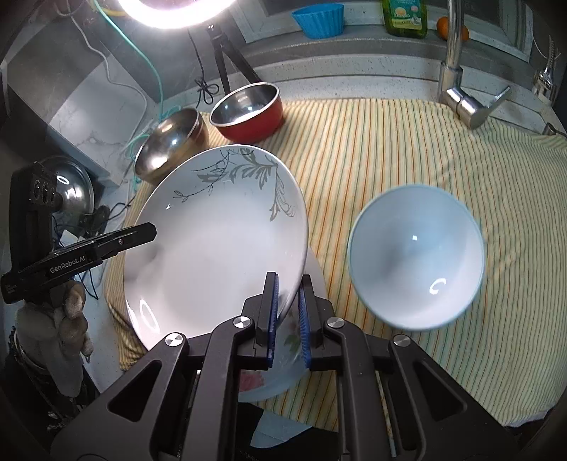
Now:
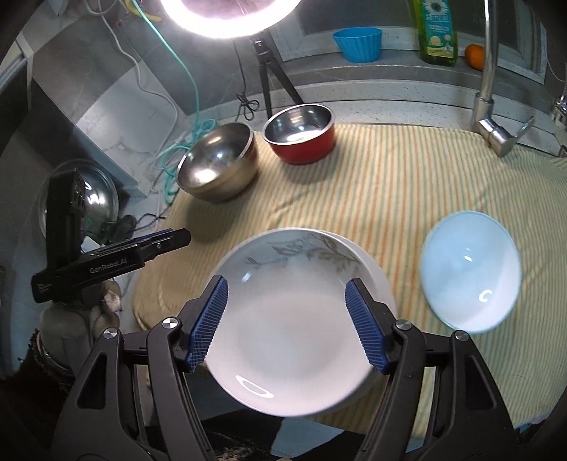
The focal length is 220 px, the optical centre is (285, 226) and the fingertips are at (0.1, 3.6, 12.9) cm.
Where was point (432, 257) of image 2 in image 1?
[364, 235]
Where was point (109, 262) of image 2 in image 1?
[68, 260]
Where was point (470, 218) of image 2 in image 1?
[419, 193]
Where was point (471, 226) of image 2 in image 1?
[420, 202]
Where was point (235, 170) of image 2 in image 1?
[180, 155]
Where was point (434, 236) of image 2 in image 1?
[368, 211]
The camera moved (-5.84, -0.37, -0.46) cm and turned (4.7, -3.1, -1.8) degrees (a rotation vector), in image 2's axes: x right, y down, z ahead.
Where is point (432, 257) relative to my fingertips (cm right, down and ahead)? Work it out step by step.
In image 1: (364, 235)
Lens distortion: too large to triangulate
Estimated depth ≈ 15.8 cm
Right of the camera ≈ 12.7 cm
Down from the camera ≈ 2.7 cm
From the fingertips = (right, down, depth) - fingertips = (12.7, 2.7, 15.8) - (0.1, 3.6, 12.9) = (12.6, -0.9, 2.9) cm
Between the fingers? no
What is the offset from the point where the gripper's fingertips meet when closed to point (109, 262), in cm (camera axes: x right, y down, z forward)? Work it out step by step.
In image 1: (68, 260)
Lens distortion: too large to triangulate
Estimated depth ≈ 12.5 cm
Right of the camera ≈ -13.4 cm
Down from the camera ≈ 2.8 cm
From the fingertips = (right, down, depth) - fingertips = (-13.4, 2.8, 12.5) - (0.1, 3.6, 12.9) = (-13.5, -0.8, -0.4) cm
Between the fingers? no
